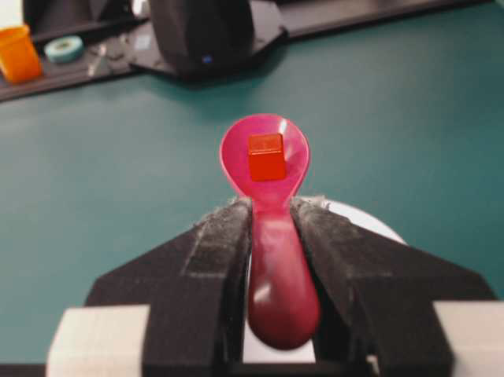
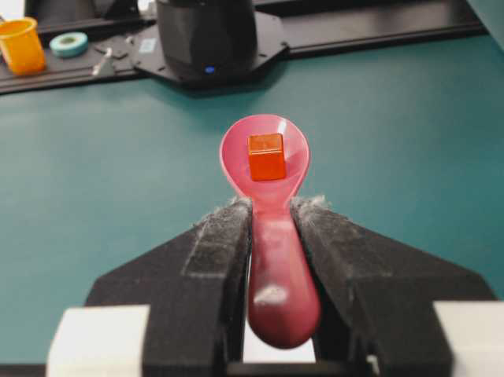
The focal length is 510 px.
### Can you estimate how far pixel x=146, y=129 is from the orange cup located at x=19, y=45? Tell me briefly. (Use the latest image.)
My estimate is 240 millimeters.

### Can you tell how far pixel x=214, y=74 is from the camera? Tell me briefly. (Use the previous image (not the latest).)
595 millimeters from the camera.

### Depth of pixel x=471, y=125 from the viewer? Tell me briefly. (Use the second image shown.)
535 millimeters, roughly.

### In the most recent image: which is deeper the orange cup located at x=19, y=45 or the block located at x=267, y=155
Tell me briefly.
Probably the orange cup.

